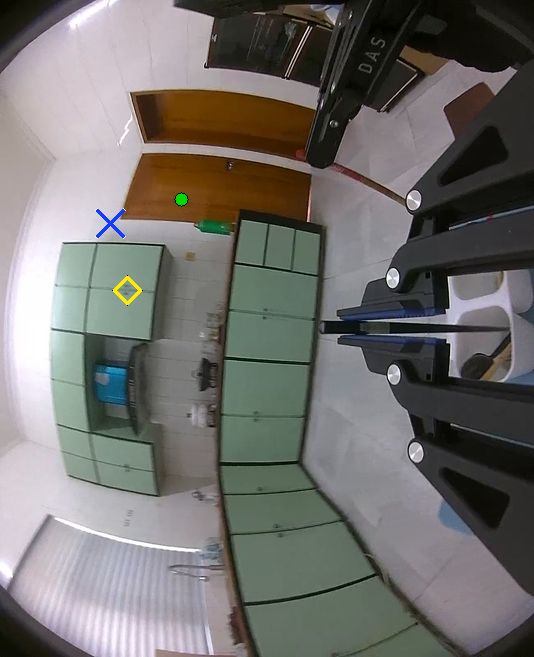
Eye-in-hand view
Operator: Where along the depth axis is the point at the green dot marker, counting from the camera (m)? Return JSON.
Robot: {"result_m": 2.22}
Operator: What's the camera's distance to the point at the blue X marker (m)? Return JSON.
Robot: {"result_m": 2.02}
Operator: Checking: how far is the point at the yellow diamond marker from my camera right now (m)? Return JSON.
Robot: {"result_m": 1.74}
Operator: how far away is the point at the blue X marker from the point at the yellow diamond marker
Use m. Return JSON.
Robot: {"result_m": 1.00}
